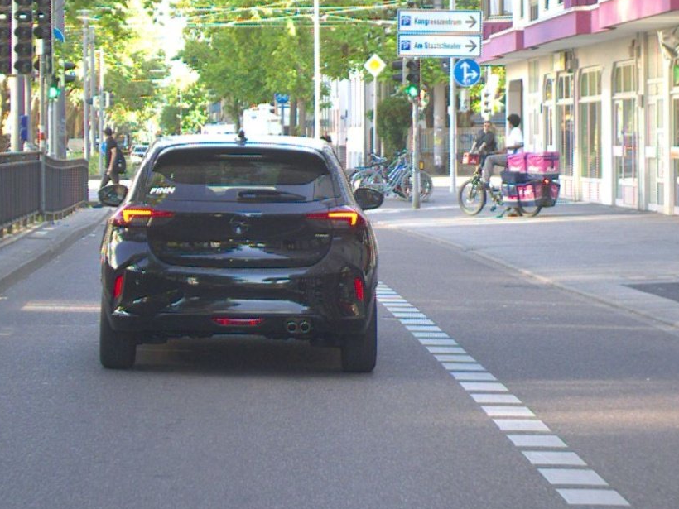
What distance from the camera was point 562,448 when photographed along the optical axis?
13.4 metres

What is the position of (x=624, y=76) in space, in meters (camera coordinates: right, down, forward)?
(6.02, -3.74, 59.97)

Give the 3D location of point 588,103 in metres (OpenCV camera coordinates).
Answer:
(5.81, -3.52, 66.28)

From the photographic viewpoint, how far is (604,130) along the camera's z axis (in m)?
62.8

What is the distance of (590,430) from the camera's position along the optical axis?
46.5ft

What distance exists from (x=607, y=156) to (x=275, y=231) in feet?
153

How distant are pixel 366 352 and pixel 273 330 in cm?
64

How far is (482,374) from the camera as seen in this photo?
17097 mm

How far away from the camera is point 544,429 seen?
559 inches

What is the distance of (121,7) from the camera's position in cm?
5437

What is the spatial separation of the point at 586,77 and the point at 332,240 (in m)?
50.2

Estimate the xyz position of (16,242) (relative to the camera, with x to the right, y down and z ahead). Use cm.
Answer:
(-331, -12, 2902)

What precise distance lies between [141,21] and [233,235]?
38.5m

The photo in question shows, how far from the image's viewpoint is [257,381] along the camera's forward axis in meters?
16.2

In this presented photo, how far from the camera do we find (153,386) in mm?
16003

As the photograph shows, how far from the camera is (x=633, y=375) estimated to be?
56.3 feet
